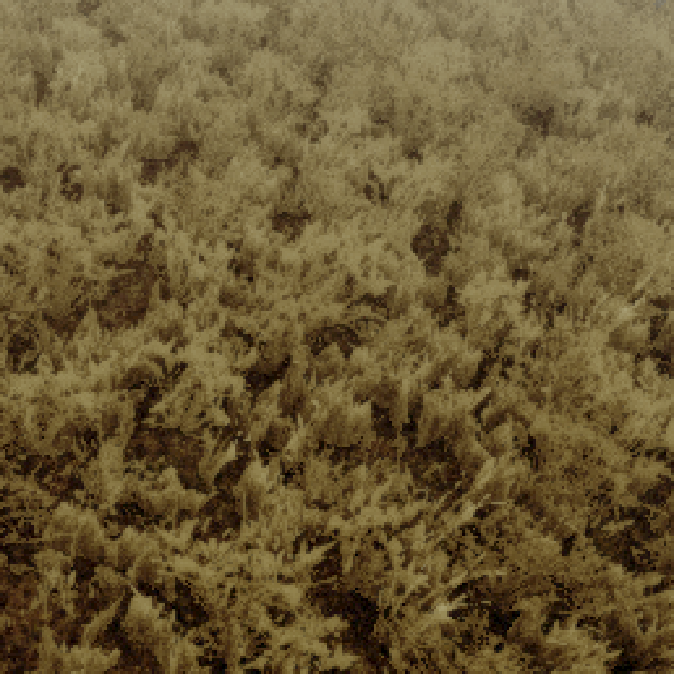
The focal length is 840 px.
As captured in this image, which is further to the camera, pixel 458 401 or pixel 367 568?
pixel 458 401

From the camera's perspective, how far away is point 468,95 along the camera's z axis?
6.80 metres

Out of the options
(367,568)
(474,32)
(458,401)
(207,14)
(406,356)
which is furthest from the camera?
(474,32)

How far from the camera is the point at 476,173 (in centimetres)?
607

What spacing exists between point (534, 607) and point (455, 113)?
371 cm

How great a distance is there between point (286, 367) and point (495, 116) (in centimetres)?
300

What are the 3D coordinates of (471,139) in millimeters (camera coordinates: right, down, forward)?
(992, -1545, 6485)

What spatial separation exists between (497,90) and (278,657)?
16.1 ft

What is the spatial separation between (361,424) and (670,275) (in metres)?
2.37

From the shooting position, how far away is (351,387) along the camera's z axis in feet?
13.6

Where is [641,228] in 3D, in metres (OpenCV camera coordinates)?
(1.82, -0.72, 5.50)

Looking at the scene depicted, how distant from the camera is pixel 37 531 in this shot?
3.46 m

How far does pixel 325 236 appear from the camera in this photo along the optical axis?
15.2 ft

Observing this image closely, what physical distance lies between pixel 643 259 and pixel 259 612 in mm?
3430

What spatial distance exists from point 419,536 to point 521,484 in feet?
2.41

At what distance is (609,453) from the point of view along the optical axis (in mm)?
4187

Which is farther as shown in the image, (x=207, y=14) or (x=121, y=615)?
(x=207, y=14)

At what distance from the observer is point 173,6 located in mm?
6536

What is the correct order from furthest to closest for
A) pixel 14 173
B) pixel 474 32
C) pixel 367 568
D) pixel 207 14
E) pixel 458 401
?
pixel 474 32 → pixel 207 14 → pixel 14 173 → pixel 458 401 → pixel 367 568

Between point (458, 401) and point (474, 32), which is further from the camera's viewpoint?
point (474, 32)

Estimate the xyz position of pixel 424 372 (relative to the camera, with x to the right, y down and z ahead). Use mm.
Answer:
(432, 149, 4716)

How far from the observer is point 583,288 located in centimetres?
544

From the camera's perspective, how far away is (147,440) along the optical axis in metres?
4.19
